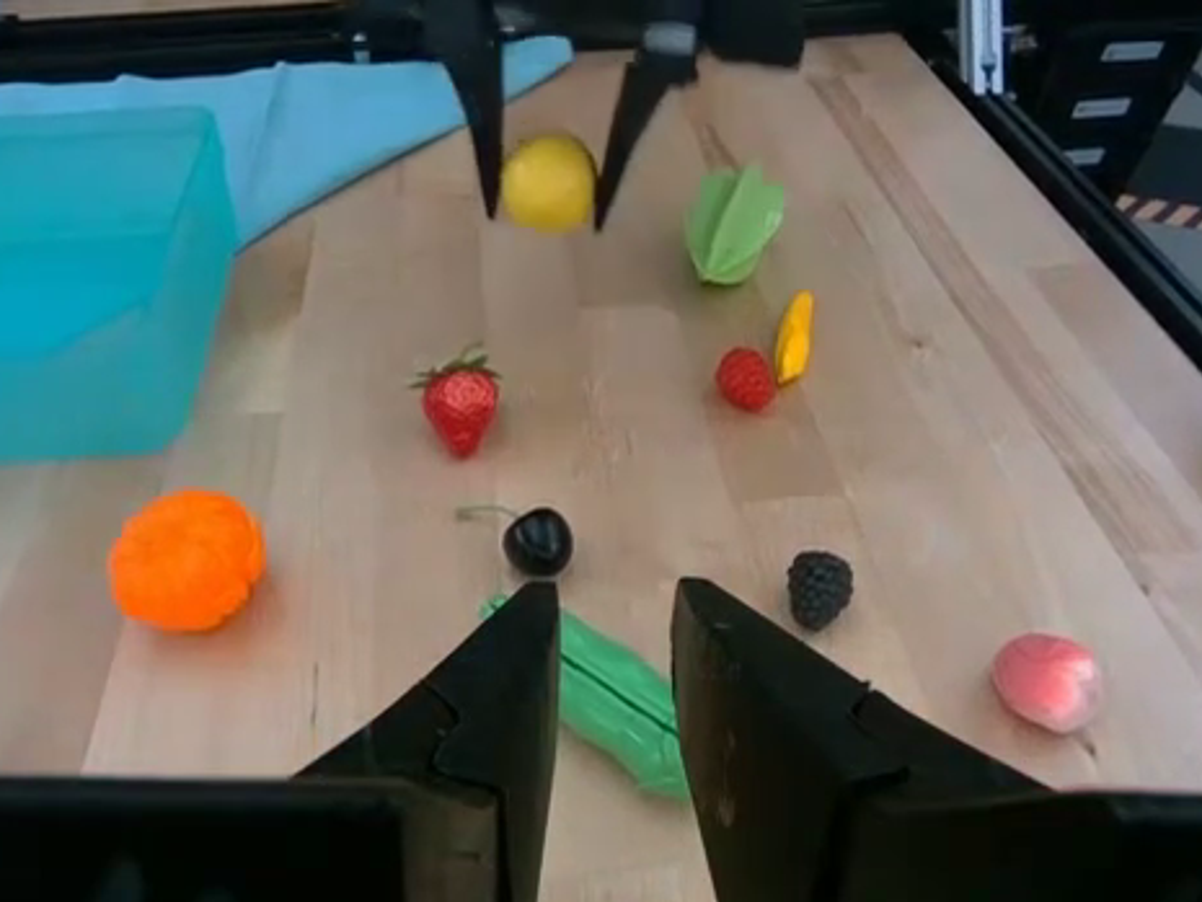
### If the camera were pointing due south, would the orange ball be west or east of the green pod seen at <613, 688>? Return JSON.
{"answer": "east"}

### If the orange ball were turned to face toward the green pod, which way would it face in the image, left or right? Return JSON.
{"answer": "right"}

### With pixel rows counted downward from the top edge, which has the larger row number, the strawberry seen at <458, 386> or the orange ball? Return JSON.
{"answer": "the orange ball"}

